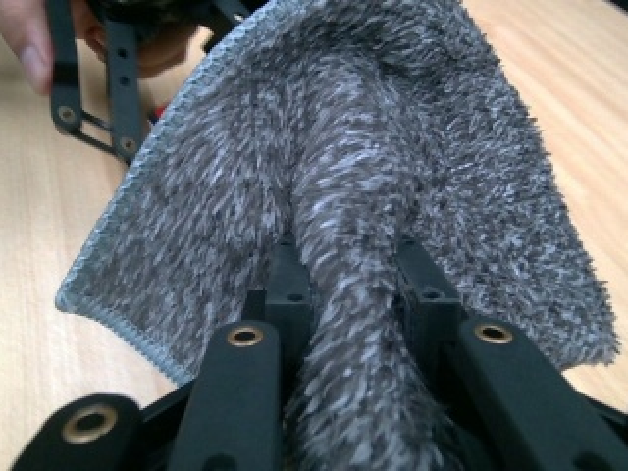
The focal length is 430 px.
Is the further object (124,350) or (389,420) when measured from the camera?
(124,350)

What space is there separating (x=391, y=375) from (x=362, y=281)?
0.02 metres

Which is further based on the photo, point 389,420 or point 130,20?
point 130,20

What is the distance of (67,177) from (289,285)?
0.20 m

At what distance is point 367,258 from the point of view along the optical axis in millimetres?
85

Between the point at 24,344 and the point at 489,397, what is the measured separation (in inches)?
7.49

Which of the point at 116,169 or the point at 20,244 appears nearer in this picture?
the point at 20,244

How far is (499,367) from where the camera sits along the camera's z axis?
62 mm

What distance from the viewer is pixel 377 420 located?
63 mm

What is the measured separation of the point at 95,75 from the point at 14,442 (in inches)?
9.04

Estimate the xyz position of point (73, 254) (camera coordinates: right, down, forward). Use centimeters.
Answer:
(-11.7, 0.9, 20.5)

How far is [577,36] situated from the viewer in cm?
40.0

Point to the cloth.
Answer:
(356,167)

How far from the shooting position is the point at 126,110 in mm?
157

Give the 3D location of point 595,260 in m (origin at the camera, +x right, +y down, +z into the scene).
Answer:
(0.159, 0.014, 0.241)

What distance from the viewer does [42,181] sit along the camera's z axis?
0.23 meters

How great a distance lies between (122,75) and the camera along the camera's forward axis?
0.16 metres

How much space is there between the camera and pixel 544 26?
403mm
